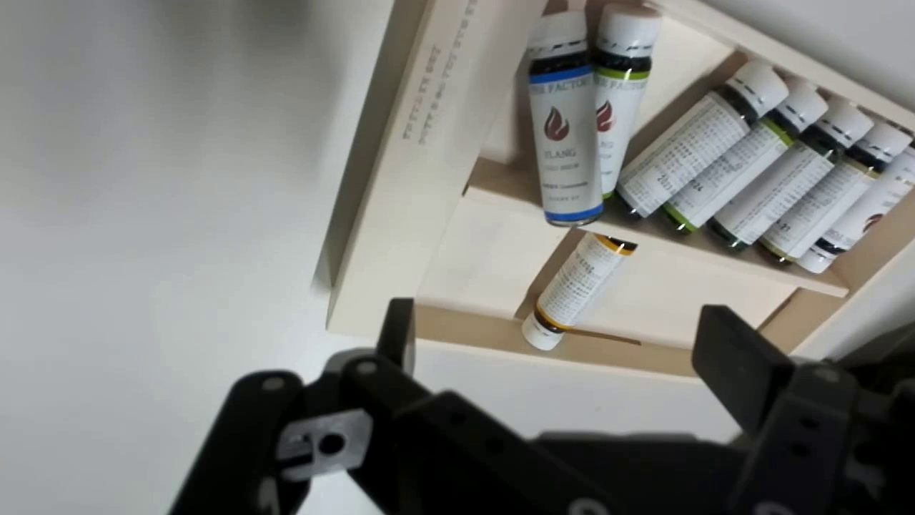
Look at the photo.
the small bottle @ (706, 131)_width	23 mm
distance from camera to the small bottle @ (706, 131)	220 mm
